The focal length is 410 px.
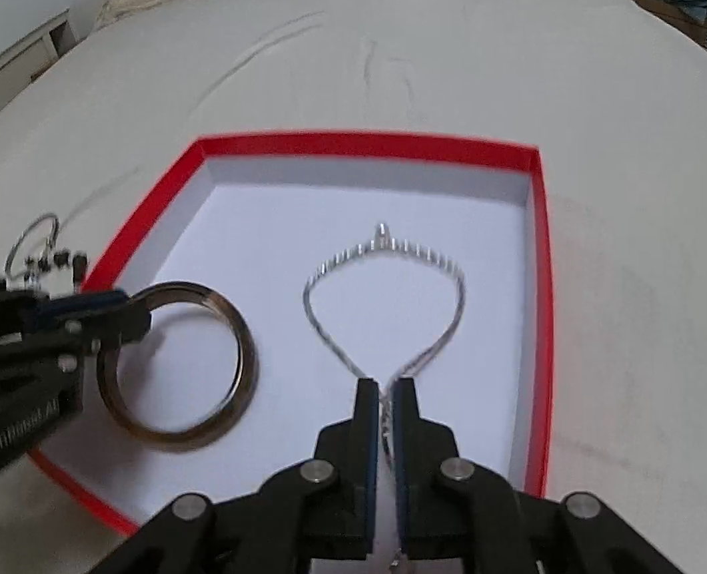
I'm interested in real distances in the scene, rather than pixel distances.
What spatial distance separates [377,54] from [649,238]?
31.8 cm

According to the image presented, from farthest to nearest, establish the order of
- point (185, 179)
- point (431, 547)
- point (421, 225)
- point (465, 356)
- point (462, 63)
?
point (462, 63), point (185, 179), point (421, 225), point (465, 356), point (431, 547)

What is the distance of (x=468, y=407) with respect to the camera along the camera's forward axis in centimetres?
14.7

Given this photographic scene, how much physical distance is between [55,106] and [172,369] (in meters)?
0.65

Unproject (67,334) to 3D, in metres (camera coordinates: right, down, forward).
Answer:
(-0.107, 0.018, 0.125)

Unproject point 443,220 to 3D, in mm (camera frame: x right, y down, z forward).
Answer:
(46, -35, 206)

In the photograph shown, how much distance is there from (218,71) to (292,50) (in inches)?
3.54

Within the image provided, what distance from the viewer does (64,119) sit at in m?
0.45

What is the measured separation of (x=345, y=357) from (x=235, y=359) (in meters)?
0.05

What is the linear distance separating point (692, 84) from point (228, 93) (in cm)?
52.0

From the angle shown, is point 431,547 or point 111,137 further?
point 111,137

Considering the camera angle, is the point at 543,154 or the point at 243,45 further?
the point at 243,45

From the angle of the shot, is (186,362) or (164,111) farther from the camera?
(164,111)

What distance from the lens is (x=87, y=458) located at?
15.3 centimetres

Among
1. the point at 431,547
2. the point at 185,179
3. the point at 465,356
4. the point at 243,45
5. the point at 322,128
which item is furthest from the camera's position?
the point at 243,45

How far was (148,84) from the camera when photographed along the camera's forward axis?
0.44 metres

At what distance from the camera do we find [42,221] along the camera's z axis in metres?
0.29

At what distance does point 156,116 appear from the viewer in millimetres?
363

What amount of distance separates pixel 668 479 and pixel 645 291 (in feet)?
0.31

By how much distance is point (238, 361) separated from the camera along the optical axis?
0.547 feet

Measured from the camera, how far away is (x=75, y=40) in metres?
1.46

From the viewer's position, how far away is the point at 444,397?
151 mm

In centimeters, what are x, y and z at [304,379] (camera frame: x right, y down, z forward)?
(-2.1, 3.8, 16.5)
